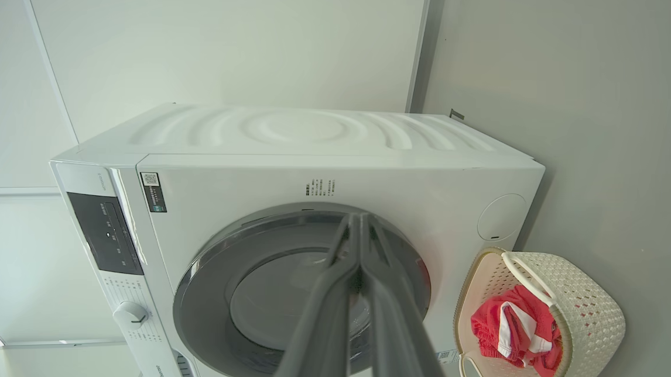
| viewer distance to the spot at pixel x=228, y=255 | 0.43 meters |
| camera distance difference the spot at pixel x=488, y=335 vs the spot at pixel x=621, y=257 | 0.08 meters |
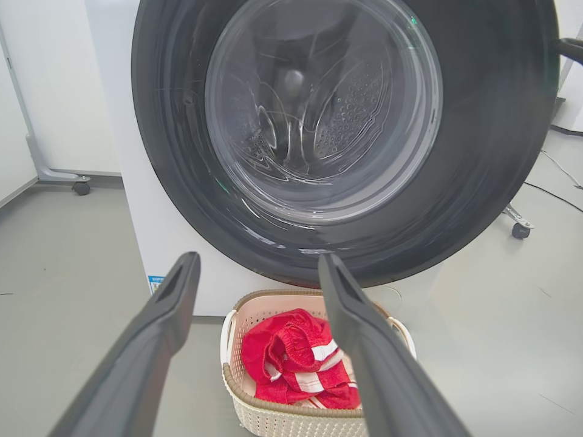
| viewer distance to the spot at pixel x=212, y=107 | 0.44 meters |
| camera distance difference the spot at pixel x=17, y=88 vs the spot at pixel x=515, y=318 | 0.17 meters |
